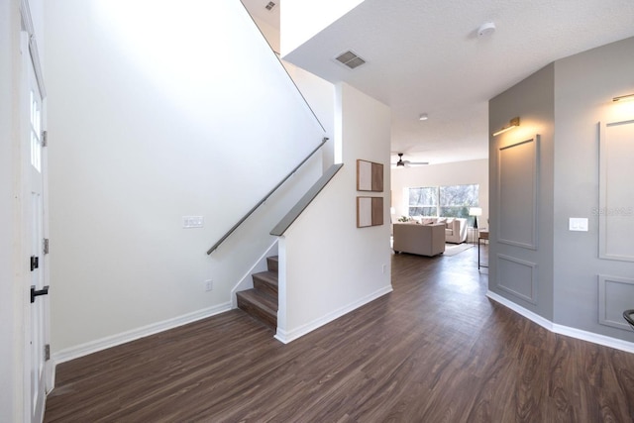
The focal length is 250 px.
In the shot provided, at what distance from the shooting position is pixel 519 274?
3.04 m

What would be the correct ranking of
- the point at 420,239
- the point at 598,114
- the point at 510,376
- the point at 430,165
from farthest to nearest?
the point at 430,165
the point at 420,239
the point at 598,114
the point at 510,376

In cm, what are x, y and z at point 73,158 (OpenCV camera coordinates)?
(-209, -46, 217)

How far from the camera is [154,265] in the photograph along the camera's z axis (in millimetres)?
2586

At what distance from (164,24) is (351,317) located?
3797 millimetres

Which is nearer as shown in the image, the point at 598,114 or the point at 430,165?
the point at 598,114

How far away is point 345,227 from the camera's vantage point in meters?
3.05

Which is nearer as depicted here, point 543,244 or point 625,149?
point 625,149

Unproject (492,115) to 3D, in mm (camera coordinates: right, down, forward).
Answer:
(2426, -1326, 3484)

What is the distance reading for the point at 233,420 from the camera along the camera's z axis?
1.55m

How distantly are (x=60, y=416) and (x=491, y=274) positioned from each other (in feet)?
14.8

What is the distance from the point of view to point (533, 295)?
9.30 feet

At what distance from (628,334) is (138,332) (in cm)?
452

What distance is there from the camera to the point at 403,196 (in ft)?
36.3

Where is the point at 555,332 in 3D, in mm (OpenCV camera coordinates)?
(2415, 1225, 2561)

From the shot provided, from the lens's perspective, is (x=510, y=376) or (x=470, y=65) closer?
(x=510, y=376)

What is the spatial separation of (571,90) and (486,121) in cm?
209

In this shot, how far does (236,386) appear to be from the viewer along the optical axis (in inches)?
72.5

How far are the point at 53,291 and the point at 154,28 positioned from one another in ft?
8.70

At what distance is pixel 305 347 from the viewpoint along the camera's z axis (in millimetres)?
2330

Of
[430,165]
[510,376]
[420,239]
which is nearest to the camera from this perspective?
[510,376]

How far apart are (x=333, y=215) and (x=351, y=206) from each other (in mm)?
341

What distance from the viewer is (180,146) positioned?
9.02 ft
